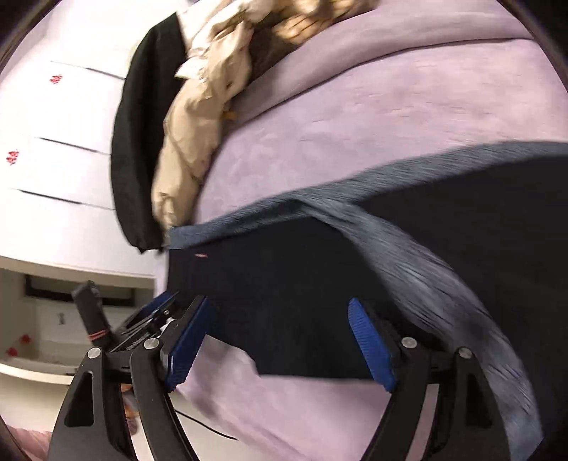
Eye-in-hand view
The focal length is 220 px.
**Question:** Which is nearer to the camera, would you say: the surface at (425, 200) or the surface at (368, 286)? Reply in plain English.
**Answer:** The surface at (425, 200) and the surface at (368, 286) differ in depth, and the closer of them is the surface at (425, 200).

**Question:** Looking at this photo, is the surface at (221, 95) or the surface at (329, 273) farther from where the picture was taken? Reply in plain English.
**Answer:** Of the surface at (221, 95) and the surface at (329, 273), the camera is farther from the surface at (221, 95).

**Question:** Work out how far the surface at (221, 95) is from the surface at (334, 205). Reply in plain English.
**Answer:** distance from the surface at (221, 95) to the surface at (334, 205) is roughly 10.1 in

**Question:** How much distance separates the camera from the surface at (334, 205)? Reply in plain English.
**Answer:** From the lens, the surface at (334, 205) is about 7.8 in away.

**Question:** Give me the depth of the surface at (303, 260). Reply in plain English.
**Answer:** Looking through the camera, the surface at (303, 260) is about 8.8 in away.

